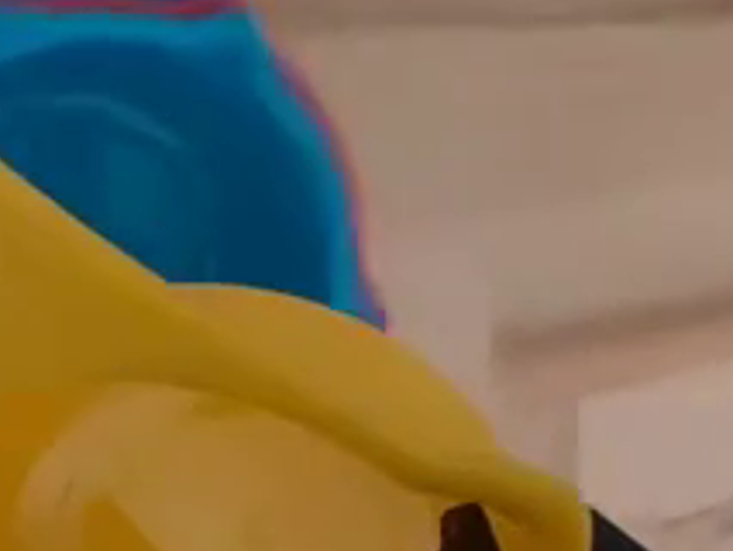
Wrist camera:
Q: How far into the scene is the surface at (x=307, y=542), counting from the camera?
(A) 86 millimeters (B) 137 millimeters
A: B
Q: Please report the distance between the lens and the surface at (x=187, y=105).
(A) 20 millimeters (B) 176 millimeters (C) 85 millimeters (D) 41 millimeters
A: B
Q: How much farther into the scene does the surface at (x=655, y=545) lie than the surface at (x=359, y=215)?
(A) 8 millimeters (B) 61 millimeters (C) 16 millimeters (D) 31 millimeters
A: B
Q: Estimate the distance that separates the surface at (x=307, y=542) and the surface at (x=187, y=105).
(A) 29 millimeters (B) 46 millimeters (C) 73 millimeters (D) 19 millimeters
A: C
Q: is the surface at (x=211, y=118) closer than 100 millimeters to the camera
(A) Yes (B) No
A: B
Q: The surface at (x=335, y=194) or the surface at (x=345, y=170), farther from camera?
(A) the surface at (x=335, y=194) (B) the surface at (x=345, y=170)
A: B
Q: The surface at (x=655, y=545) to the surface at (x=335, y=194), how far?
(A) 335 millimeters (B) 182 millimeters
A: B
